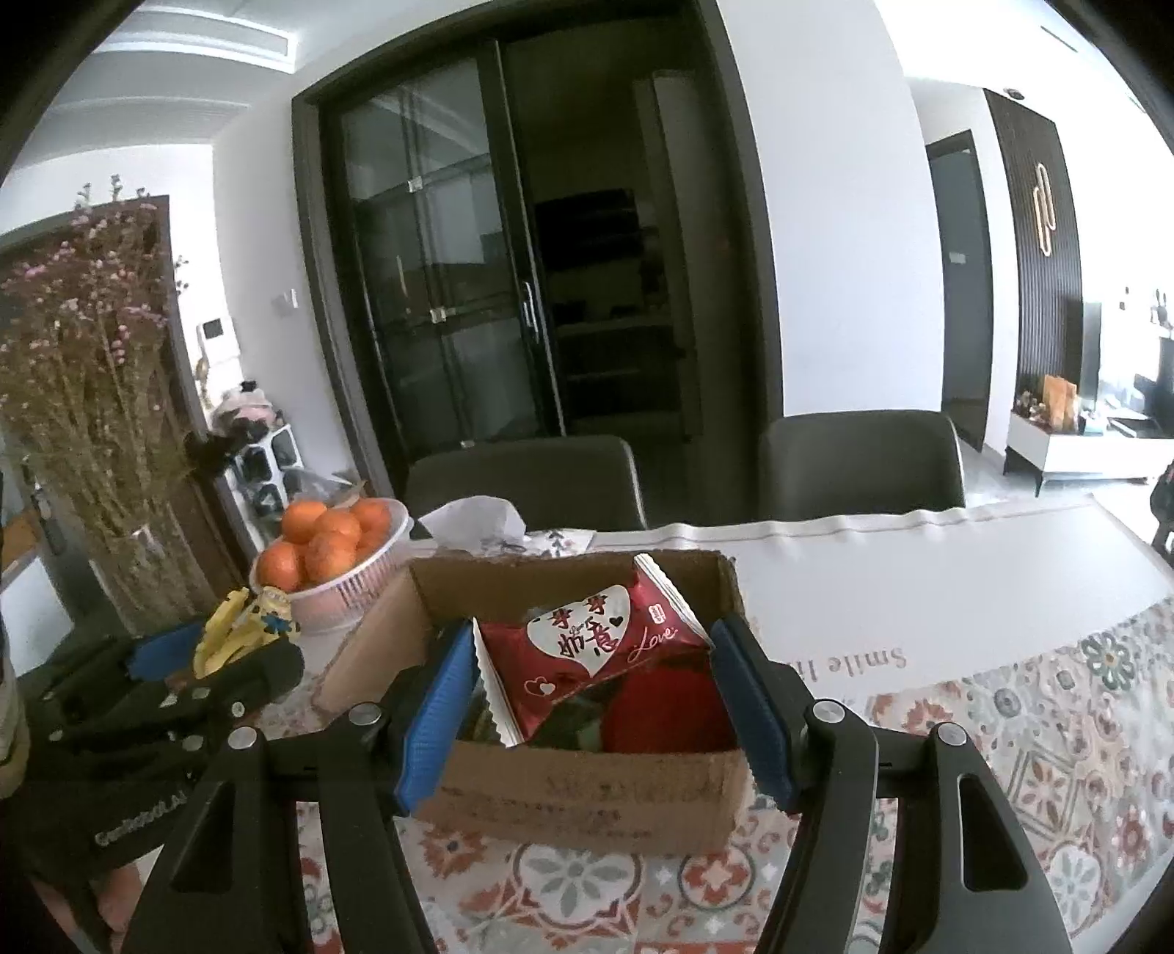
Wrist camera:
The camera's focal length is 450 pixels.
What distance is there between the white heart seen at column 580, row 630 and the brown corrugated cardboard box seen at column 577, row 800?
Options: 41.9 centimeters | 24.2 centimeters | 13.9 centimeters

13.9 centimeters

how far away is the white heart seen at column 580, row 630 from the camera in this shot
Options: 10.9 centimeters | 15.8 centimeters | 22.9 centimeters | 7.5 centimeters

10.9 centimeters

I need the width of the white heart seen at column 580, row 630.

2.2 centimeters.

